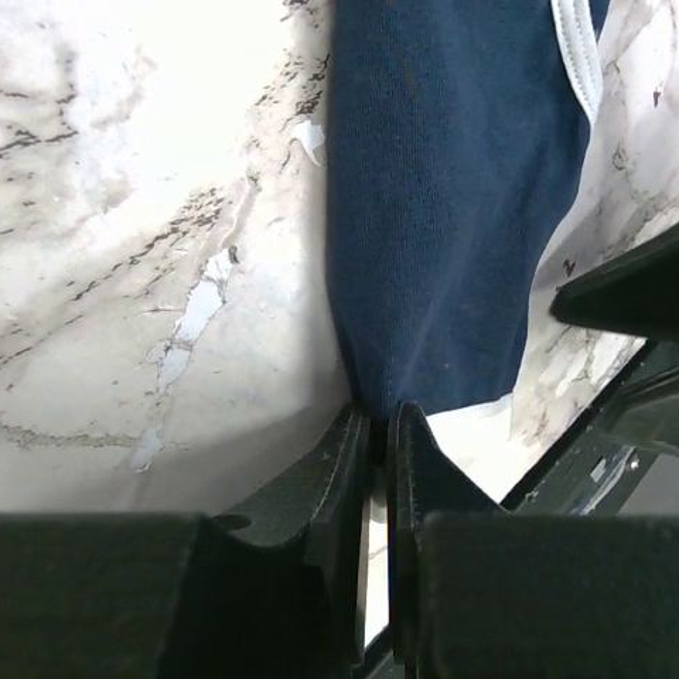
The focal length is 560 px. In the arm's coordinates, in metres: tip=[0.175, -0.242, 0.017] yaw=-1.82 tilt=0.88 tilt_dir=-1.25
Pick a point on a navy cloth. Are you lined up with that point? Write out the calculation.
Navy cloth: pixel (457, 126)
Going straight down, the gripper lands at: (361, 405)
Gap right in the picture ≈ 0.015 m
Gap up in the picture ≈ 0.073 m
Picture right, in the arm's axes = (cos(yaw), sin(yaw)) = (cos(-1.82), sin(-1.82)) = (-0.247, -0.969)
Picture up, in the arm's axes = (-sin(yaw), cos(yaw)) = (0.969, -0.247)
Move = gap right × picture right + gap up × picture up = 0.015 × (-0.247, -0.969) + 0.073 × (0.969, -0.247) = (0.067, -0.033) m
Target = tip + move = (0.175, -0.242) + (0.067, -0.033) = (0.242, -0.275) m
Distance to move = √(0.067² + (-0.033)²) = 0.075 m
Lined up (within 0.02 m)? 0.075 ≥ 0.02, so no
